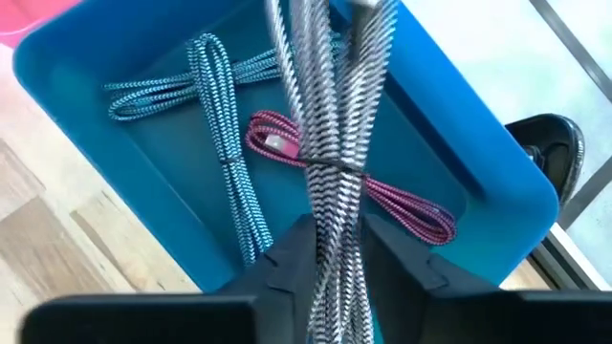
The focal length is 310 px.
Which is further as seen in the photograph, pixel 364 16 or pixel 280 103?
pixel 280 103

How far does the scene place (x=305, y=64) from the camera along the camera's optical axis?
10.1 cm

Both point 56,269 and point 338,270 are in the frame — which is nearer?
point 338,270

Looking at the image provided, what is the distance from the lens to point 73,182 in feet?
0.66

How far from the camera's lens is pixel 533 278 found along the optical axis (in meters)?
0.25

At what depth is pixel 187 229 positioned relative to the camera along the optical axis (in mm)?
186

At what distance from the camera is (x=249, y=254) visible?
207 mm

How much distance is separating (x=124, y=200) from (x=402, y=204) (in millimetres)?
169

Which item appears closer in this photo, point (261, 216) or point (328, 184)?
point (328, 184)

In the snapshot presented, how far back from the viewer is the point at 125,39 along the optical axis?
182mm

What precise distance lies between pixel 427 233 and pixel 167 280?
18.2 centimetres

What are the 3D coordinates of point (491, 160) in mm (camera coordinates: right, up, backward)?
(118, 8, -203)

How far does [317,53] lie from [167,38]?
0.15 m

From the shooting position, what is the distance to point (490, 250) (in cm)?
18.8

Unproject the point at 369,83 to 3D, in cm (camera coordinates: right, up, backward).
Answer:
(1.9, 2.9, -10.0)

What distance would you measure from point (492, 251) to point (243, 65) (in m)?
0.20

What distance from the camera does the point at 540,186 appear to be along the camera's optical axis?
0.603 ft

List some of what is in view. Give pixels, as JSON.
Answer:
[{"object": "bundled grey braided cable", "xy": [329, 143]}]
